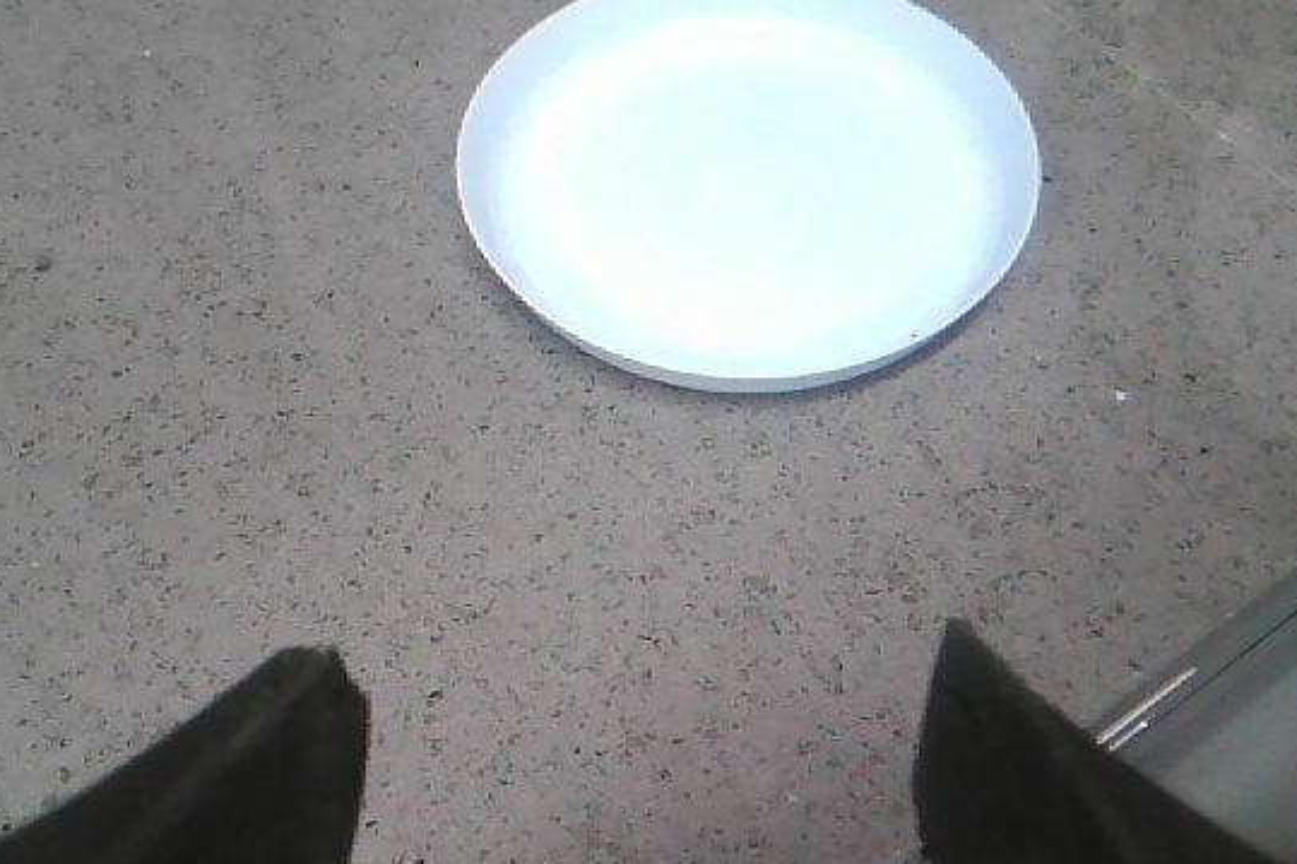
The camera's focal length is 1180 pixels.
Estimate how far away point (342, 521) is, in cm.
32.5
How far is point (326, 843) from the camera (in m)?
0.11
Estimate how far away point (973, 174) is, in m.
0.38
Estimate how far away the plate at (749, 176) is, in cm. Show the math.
Real size ≈ 18.2 cm
Edge pixels: (458, 179), (1038, 179)
Size in pixels = 1038 − 458 = 580 px
Distance = focal length × real size / size in pixels = 1180 × 18.2 / 580 = 37.0 cm
